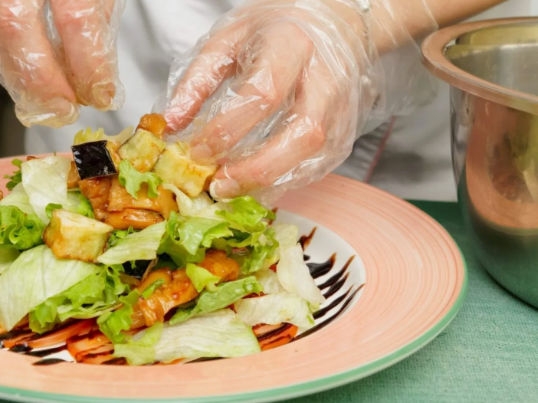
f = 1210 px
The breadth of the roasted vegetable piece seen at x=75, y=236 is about 3 cm.
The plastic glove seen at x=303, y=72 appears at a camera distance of 63 cm.
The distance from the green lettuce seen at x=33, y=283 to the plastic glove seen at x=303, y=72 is 18 cm.
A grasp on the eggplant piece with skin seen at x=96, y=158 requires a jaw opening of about 2 cm.
